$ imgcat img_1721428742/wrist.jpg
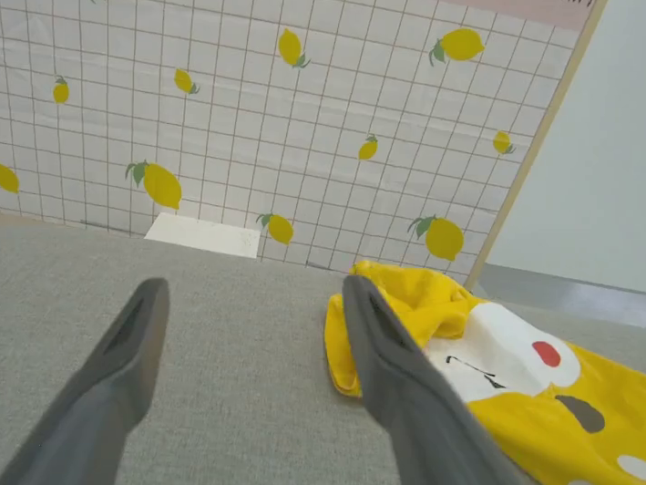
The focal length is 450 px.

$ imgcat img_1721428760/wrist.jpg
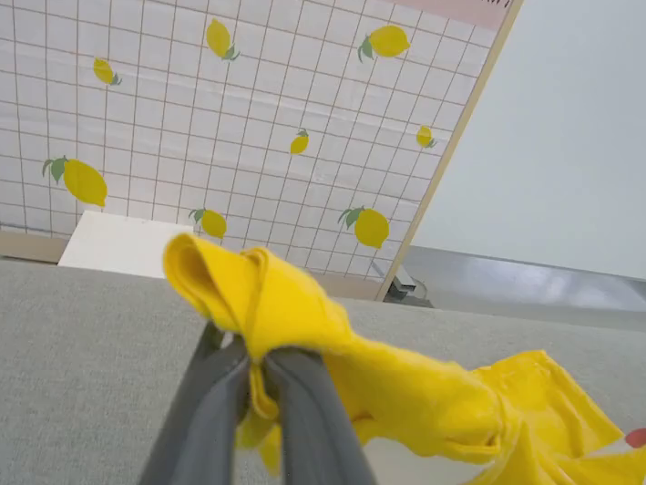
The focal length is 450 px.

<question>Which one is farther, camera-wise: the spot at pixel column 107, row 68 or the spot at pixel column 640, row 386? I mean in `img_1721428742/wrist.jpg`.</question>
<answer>the spot at pixel column 107, row 68</answer>
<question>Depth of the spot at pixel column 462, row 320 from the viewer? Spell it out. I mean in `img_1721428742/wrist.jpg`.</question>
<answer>three hundred fifty-five millimetres</answer>
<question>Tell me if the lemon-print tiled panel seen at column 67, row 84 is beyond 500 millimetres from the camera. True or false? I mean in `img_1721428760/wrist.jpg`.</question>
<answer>true</answer>
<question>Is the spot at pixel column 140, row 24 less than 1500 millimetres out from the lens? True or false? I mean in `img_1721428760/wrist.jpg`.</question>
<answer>true</answer>
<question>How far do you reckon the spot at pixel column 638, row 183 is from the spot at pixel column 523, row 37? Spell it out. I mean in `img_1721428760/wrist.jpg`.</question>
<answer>five hundred seventy-two millimetres</answer>
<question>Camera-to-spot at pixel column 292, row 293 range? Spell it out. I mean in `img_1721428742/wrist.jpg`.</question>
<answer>three hundred eighty-five millimetres</answer>
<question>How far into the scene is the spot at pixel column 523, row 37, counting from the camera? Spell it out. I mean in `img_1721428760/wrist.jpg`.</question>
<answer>one thousand twenty millimetres</answer>
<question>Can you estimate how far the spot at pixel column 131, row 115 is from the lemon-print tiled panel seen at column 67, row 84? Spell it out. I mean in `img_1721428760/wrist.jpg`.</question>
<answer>one hundred thirteen millimetres</answer>
